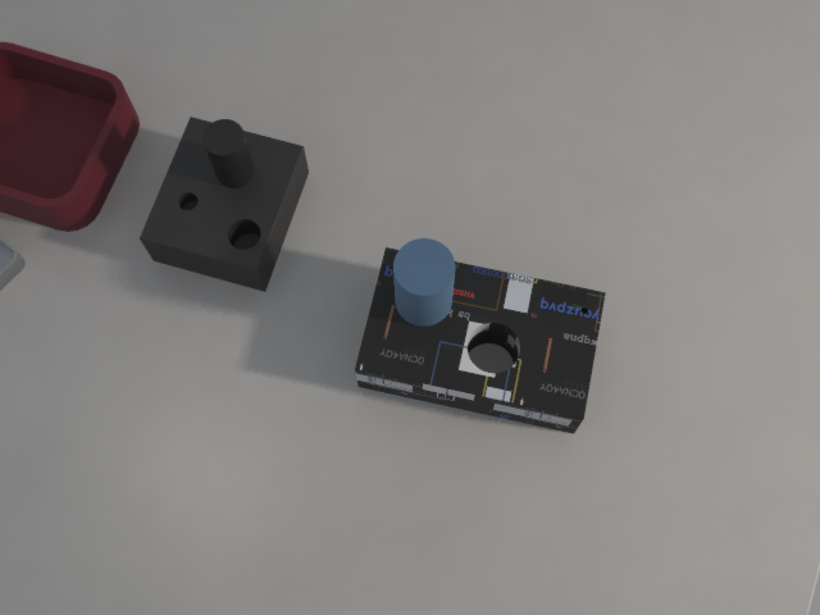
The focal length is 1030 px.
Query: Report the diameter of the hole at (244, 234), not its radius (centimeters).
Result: 2.4
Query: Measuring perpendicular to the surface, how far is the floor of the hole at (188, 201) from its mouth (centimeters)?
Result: 1.5
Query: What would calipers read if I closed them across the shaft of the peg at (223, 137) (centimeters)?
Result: 2.8
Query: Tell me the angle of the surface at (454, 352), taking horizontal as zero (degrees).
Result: 0
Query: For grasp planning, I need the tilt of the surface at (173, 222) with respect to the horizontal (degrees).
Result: 0
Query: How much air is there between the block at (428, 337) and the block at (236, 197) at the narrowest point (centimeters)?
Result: 8.2
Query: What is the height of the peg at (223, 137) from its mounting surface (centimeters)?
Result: 4.9
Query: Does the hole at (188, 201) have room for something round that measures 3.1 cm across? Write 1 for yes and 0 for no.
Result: 0
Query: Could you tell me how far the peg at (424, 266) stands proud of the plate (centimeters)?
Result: 5.9
